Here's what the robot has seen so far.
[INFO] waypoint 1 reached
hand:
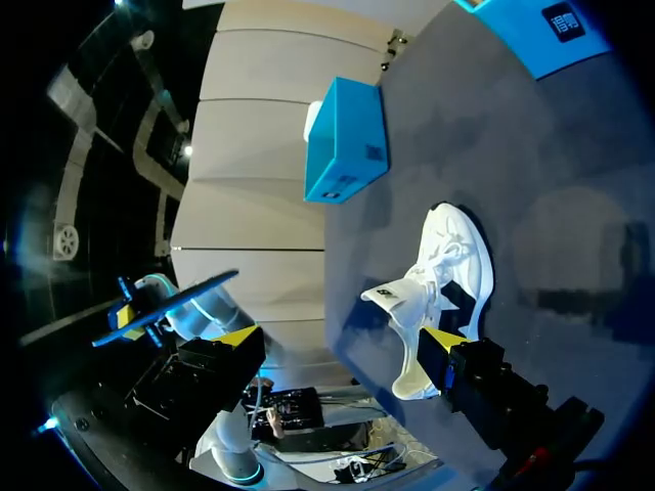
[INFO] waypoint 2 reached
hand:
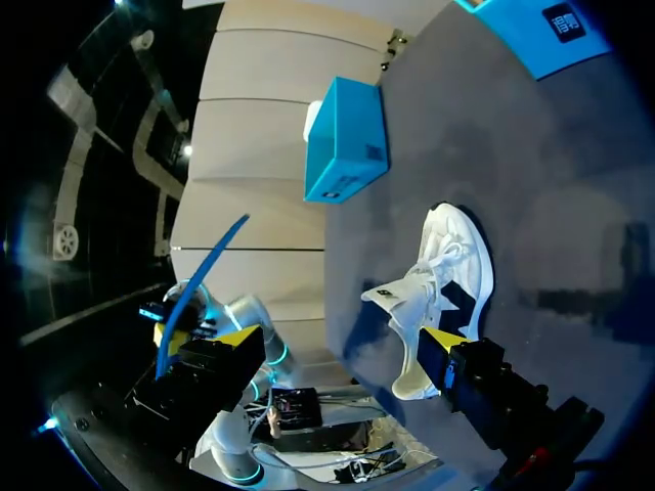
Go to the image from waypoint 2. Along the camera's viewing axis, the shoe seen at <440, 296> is 242 millimetres out.
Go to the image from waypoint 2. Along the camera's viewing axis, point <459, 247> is 242 millimetres out.
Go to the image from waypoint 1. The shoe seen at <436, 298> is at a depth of 239 millimetres.
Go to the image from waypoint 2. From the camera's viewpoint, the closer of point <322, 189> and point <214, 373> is point <214, 373>.
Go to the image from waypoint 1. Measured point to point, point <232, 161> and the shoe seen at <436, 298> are 2034 millimetres apart.
